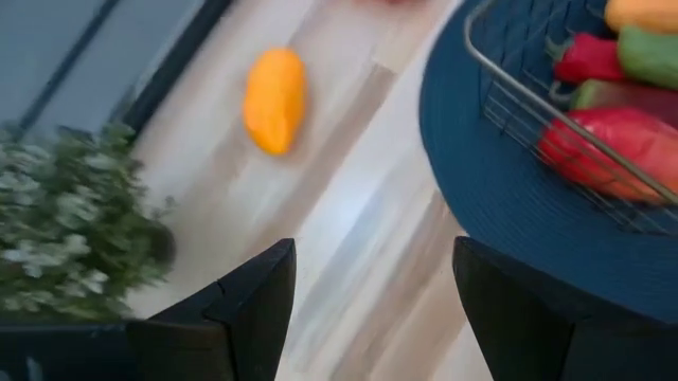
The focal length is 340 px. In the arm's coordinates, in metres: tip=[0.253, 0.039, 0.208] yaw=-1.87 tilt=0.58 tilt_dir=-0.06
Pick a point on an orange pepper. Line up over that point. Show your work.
Orange pepper: at (273, 106)
Where the gripper would land: (391, 263)
Error right in the image ~ -0.103 m
Error up in the image ~ 0.144 m
Image right, in the arm's axes = (cos(yaw), sin(yaw)) = (cos(-1.87), sin(-1.87)) = (-0.295, -0.956)
Image up, in the arm's axes = (-sin(yaw), cos(yaw)) = (0.956, -0.295)
Move = error right * image right + error up * image up = -0.103 * (-0.295, -0.956) + 0.144 * (0.956, -0.295) = (0.168, 0.056) m
Goal = tip + move = (0.253, 0.039) + (0.168, 0.056) = (0.421, 0.095) m
Length of the move = sqrt(0.168**2 + 0.056**2) = 0.177 m
Already lined up (within 0.02 m)? 0.177 >= 0.02, so no
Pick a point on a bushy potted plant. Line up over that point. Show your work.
Bushy potted plant: at (86, 242)
Where the gripper would land: (391, 263)
Error right in the image ~ -0.178 m
Error up in the image ~ 0.011 m
Image right, in the arm's axes = (cos(yaw), sin(yaw)) = (cos(-1.87), sin(-1.87)) = (-0.295, -0.956)
Image up, in the arm's axes = (-sin(yaw), cos(yaw)) = (0.956, -0.295)
Move = error right * image right + error up * image up = -0.178 * (-0.295, -0.956) + 0.011 * (0.956, -0.295) = (0.063, 0.167) m
Goal = tip + move = (0.253, 0.039) + (0.063, 0.167) = (0.316, 0.206) m
Length of the move = sqrt(0.063**2 + 0.167**2) = 0.178 m
Already lined up (within 0.02 m)? 0.178 >= 0.02, so no
